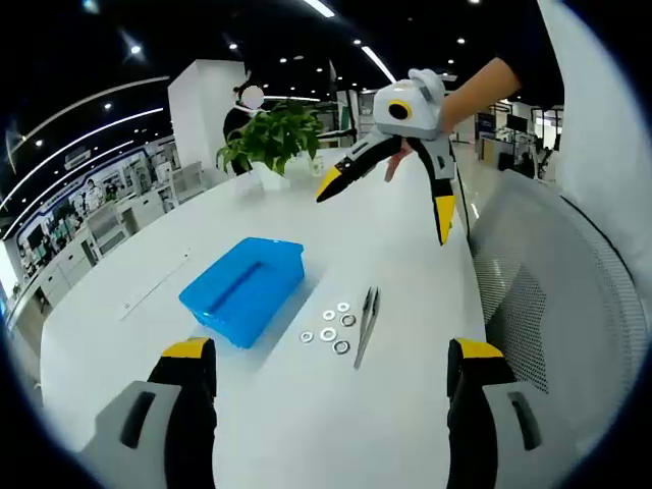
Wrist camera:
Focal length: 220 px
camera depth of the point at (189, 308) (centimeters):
22
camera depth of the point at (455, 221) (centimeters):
43
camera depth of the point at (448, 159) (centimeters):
20
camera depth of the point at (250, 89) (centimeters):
127
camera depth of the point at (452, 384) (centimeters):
7
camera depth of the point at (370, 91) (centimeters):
461
